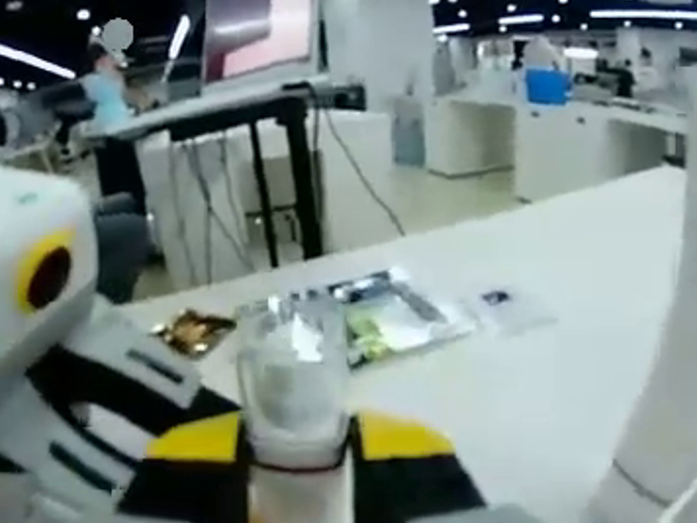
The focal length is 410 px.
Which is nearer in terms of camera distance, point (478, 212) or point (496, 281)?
point (496, 281)

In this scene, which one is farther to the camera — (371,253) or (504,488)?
(371,253)

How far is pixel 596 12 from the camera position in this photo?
14.023 feet

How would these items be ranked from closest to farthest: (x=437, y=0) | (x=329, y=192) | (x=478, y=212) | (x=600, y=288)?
(x=600, y=288)
(x=329, y=192)
(x=478, y=212)
(x=437, y=0)

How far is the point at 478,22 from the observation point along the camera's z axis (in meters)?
4.910

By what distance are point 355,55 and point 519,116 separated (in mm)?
2192

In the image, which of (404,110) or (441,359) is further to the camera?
(404,110)

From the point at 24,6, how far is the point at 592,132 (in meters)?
5.566

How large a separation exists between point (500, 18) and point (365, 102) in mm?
2887

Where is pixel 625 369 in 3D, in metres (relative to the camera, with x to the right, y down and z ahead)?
(0.193, 0.076, 0.229)

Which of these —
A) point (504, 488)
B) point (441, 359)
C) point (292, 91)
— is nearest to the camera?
point (504, 488)

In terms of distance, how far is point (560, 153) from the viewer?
237.2 centimetres

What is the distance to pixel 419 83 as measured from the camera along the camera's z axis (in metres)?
3.817

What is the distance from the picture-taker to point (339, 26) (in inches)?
160.67

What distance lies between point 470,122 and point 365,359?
3.480 meters

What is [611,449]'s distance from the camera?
0.174m

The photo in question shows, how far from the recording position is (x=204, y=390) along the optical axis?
0.156 m

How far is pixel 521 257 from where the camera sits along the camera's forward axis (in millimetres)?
400

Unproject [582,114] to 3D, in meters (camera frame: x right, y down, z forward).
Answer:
(1.486, -0.872, 2.132)

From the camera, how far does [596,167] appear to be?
216.4 cm

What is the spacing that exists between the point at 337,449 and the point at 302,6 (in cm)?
47.5

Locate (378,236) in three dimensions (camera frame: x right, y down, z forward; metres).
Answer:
(0.162, -0.135, 2.177)

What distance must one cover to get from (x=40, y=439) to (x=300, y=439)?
0.292ft
